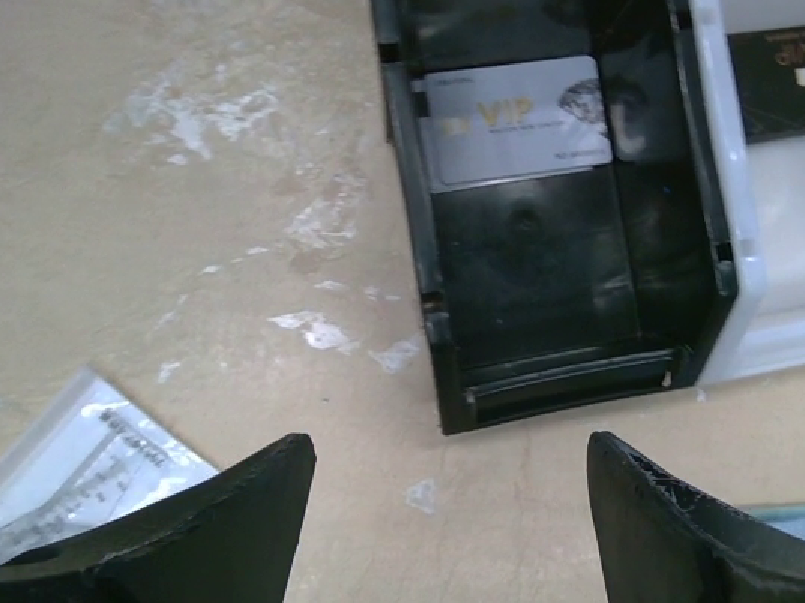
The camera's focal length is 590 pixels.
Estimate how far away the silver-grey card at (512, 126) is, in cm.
28.2
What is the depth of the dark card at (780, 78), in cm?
29.2
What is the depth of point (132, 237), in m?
0.268
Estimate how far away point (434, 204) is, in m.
0.279
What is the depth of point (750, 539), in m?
0.080
